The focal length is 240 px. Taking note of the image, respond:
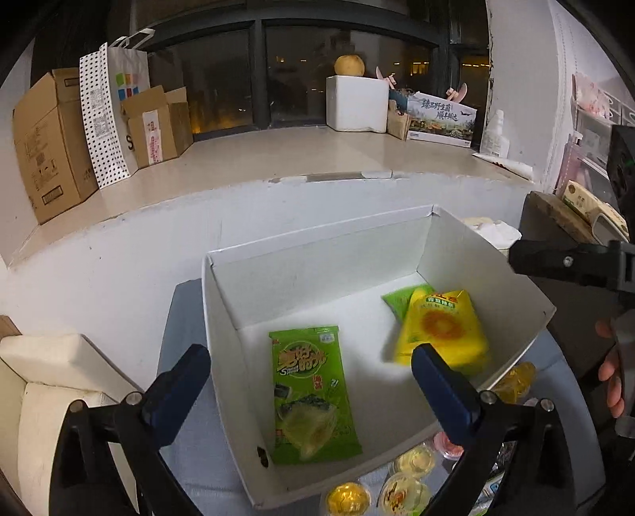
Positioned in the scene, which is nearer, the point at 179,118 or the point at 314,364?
the point at 314,364

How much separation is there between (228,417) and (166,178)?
1.483ft

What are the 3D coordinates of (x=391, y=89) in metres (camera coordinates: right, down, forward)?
(0.234, -0.555, 0.549)

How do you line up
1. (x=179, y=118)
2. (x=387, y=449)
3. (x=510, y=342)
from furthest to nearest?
(x=179, y=118) > (x=510, y=342) > (x=387, y=449)

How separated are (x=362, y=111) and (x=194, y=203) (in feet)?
1.837

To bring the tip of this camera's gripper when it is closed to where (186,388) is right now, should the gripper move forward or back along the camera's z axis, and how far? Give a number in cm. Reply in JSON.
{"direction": "back", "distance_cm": 5.3}

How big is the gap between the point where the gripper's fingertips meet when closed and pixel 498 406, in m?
0.098

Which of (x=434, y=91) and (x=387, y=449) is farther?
(x=434, y=91)

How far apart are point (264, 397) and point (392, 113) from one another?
2.447 ft

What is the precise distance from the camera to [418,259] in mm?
334

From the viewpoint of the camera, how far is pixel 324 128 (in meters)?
0.667

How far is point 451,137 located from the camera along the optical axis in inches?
23.94

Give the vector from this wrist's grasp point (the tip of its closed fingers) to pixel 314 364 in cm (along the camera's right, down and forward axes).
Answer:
(0.1, 5.6, 10.5)

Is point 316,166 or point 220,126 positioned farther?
point 220,126

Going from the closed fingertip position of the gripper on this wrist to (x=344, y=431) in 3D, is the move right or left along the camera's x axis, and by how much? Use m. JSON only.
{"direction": "right", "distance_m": 0.028}

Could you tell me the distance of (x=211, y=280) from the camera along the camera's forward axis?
20.9 centimetres

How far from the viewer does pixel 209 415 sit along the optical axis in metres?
0.204

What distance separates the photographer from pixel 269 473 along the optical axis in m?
0.135

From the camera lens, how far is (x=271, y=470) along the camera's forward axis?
14.5 centimetres

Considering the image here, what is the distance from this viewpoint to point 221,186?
0.314m

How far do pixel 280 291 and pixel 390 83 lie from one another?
80.8cm

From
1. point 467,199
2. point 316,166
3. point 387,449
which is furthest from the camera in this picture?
point 467,199

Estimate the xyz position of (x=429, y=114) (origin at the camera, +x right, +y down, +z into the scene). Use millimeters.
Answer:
(346, -475, 551)

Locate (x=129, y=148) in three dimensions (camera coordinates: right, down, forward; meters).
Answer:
(-0.472, -0.325, 0.431)

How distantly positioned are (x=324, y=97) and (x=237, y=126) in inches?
12.61

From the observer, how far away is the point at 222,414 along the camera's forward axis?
0.344ft

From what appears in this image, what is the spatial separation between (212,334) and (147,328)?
1.368ft
